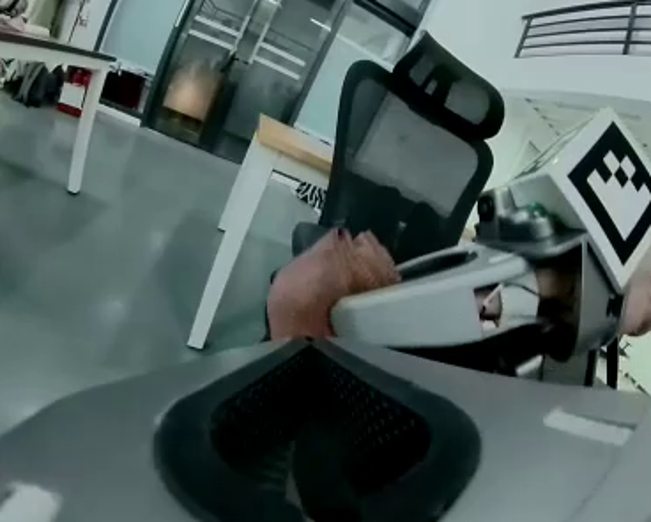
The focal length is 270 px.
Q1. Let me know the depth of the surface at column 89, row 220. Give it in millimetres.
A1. roughly 990mm

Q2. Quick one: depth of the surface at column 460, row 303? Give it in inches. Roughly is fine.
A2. roughly 5in

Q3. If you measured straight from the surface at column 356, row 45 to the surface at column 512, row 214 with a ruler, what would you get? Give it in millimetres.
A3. roughly 3375mm

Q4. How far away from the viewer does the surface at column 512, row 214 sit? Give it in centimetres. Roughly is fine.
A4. roughly 13cm

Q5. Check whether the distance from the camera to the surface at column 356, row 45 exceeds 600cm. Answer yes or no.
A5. no

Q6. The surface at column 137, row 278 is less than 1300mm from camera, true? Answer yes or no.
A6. yes

